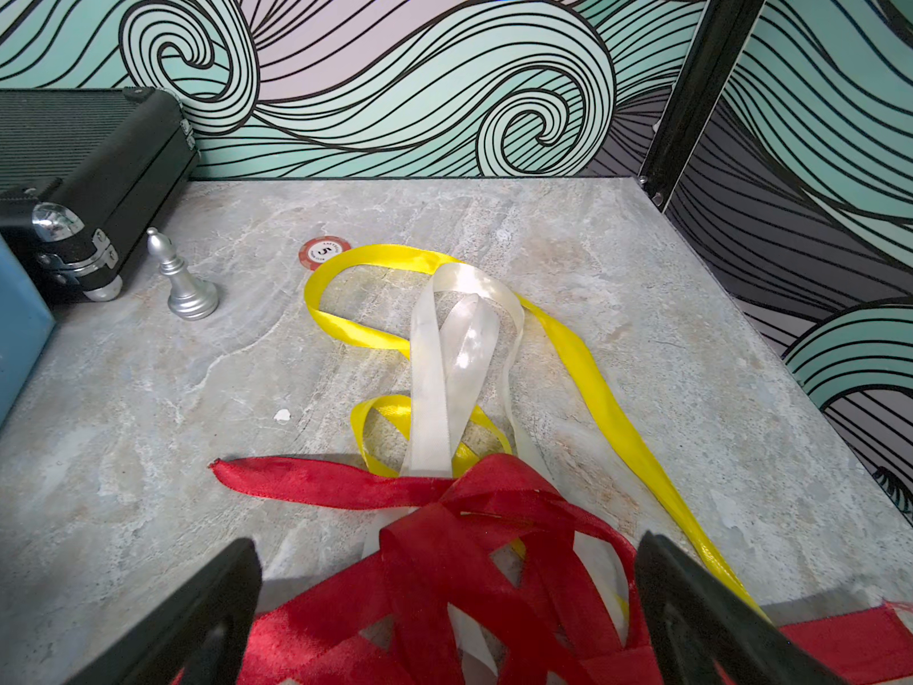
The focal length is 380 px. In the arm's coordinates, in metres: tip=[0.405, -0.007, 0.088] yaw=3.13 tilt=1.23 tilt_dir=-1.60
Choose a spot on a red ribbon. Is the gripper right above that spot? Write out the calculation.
Red ribbon: pixel (431, 569)
Going straight down, the gripper lands at: (429, 616)
Error right in the image ~ 0.001 m
Error up in the image ~ 0.014 m
Image right, in the arm's axes = (cos(yaw), sin(yaw)) = (cos(3.13), sin(3.13)) = (-1.000, 0.012)
Image up, in the arm's axes = (-sin(yaw), cos(yaw)) = (-0.012, -1.000)
Move = error right * image right + error up * image up = 0.001 * (-1.000, 0.012) + 0.014 * (-0.012, -1.000) = (-0.001, -0.014) m
Target = tip + move = (0.405, -0.007) + (-0.001, -0.014) = (0.404, -0.021) m
Length of the move = sqrt((-0.001)**2 + (-0.014)**2) = 0.014 m
Lined up (within 0.02 m)? 0.014 < 0.02, so yes
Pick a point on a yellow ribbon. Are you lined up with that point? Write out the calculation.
Yellow ribbon: pixel (404, 258)
Going straight down, the gripper lands at: (429, 616)
Error right in the image ~ -0.026 m
Error up in the image ~ 0.223 m
Image right, in the arm's axes = (cos(yaw), sin(yaw)) = (cos(3.13), sin(3.13)) = (-1.000, 0.012)
Image up, in the arm's axes = (-sin(yaw), cos(yaw)) = (-0.012, -1.000)
Move = error right * image right + error up * image up = -0.026 * (-1.000, 0.012) + 0.223 * (-0.012, -1.000) = (0.023, -0.223) m
Target = tip + move = (0.405, -0.007) + (0.023, -0.223) = (0.428, -0.230) m
Length of the move = sqrt(0.023**2 + (-0.223)**2) = 0.224 m
Lined up (within 0.02 m)? 0.224 >= 0.02, so no
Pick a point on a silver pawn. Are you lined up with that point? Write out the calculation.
Silver pawn: pixel (195, 298)
Going straight down, the gripper lands at: (429, 616)
Error right in the image ~ -0.159 m
Error up in the image ~ 0.161 m
Image right, in the arm's axes = (cos(yaw), sin(yaw)) = (cos(3.13), sin(3.13)) = (-1.000, 0.012)
Image up, in the arm's axes = (-sin(yaw), cos(yaw)) = (-0.012, -1.000)
Move = error right * image right + error up * image up = -0.159 * (-1.000, 0.012) + 0.161 * (-0.012, -1.000) = (0.157, -0.163) m
Target = tip + move = (0.405, -0.007) + (0.157, -0.163) = (0.562, -0.170) m
Length of the move = sqrt(0.157**2 + (-0.163)**2) = 0.226 m
Lined up (within 0.02 m)? 0.226 >= 0.02, so no
